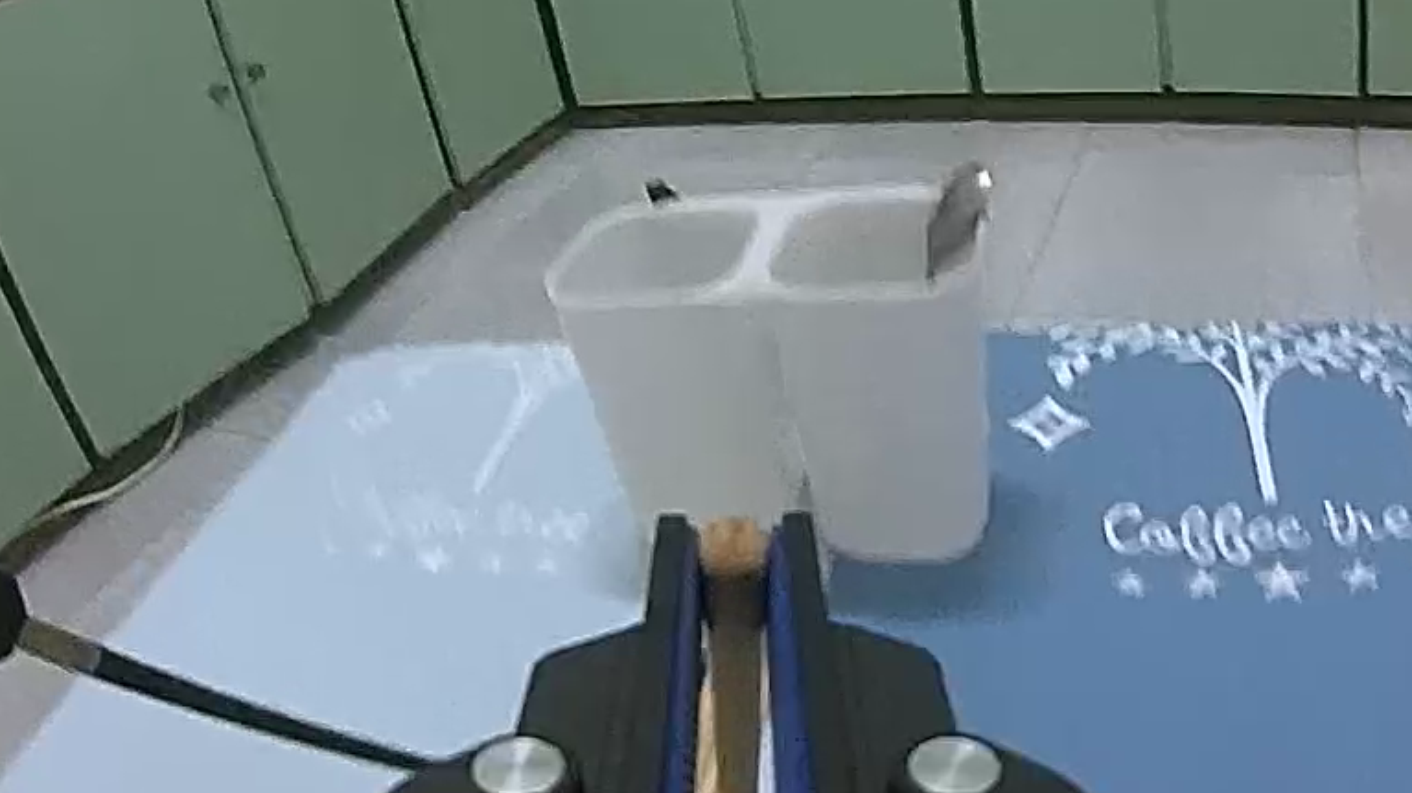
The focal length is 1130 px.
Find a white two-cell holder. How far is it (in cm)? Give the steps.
Position in the image: (763, 346)
Endpoints: (586, 384), (981, 370)
Span in the image = √((981 - 586)² + (384 - 370)²) = 395 px
Physical span ≈ 14.2 cm
Distance = focal length · physical span / span in the image = 1130 · 14.2 / 395 = 40.6 cm
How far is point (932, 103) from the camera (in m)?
2.170
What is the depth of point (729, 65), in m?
2.325
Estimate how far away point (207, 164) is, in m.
1.639
